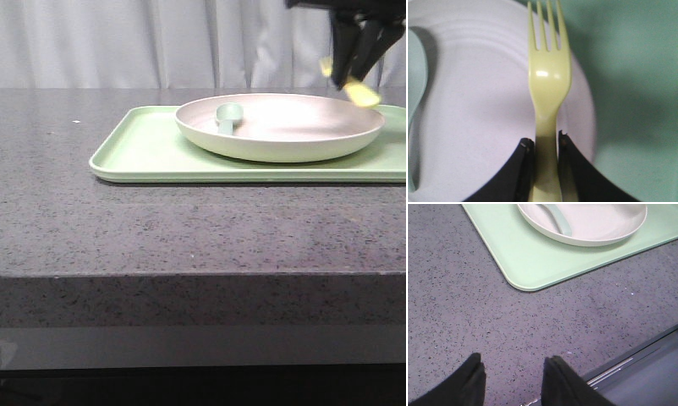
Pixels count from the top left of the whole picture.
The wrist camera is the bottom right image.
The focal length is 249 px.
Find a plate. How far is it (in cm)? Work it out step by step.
Position in the image: (595, 224)
Edges: (531, 225), (641, 225)
Size in the image = 641 - 531 = 110 px
Actual size ≈ 17.3 cm
Depth = focal length · actual size / size in the image = 249 · 17.3 / 110 = 39.2 cm
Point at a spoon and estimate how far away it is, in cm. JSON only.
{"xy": [554, 216], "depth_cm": 41.1}
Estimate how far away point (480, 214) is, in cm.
42.4
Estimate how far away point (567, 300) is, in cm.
34.4
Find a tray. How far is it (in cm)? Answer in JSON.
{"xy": [529, 260], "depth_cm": 37.4}
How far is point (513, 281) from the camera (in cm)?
34.0
